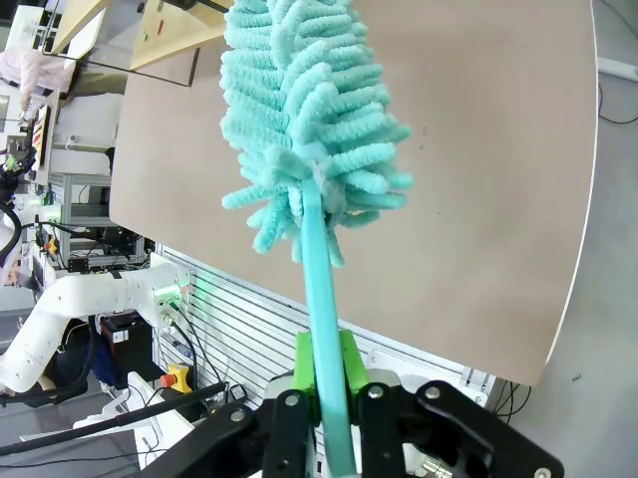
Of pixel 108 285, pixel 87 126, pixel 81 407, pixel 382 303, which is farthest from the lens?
pixel 87 126

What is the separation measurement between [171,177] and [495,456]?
2.767ft

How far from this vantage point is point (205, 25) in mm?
451

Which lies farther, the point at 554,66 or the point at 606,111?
the point at 606,111

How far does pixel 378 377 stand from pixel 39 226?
296.5 cm

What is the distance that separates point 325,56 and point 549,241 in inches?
13.68

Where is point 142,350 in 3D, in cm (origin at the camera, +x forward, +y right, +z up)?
(219.5, -121.9, -71.8)

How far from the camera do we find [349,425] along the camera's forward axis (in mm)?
119

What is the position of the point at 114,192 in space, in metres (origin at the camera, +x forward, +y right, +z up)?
(1.008, -0.653, 0.168)

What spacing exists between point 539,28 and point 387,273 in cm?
39.5

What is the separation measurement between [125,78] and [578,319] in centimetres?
301.9

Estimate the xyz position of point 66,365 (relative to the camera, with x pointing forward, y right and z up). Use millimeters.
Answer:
(2088, -1869, -890)

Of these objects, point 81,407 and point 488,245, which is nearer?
point 488,245

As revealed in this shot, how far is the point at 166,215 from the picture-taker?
0.809 meters

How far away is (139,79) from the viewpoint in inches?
35.73

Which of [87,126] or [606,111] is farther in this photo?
[87,126]

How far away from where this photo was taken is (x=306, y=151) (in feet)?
0.507

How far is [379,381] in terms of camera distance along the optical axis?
0.124m

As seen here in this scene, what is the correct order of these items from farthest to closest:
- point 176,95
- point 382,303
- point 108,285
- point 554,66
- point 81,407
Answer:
point 81,407 > point 108,285 > point 176,95 > point 382,303 > point 554,66

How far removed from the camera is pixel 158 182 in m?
0.831

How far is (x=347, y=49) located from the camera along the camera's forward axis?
15.4 centimetres

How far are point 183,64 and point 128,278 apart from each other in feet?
1.962

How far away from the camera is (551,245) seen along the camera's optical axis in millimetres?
358
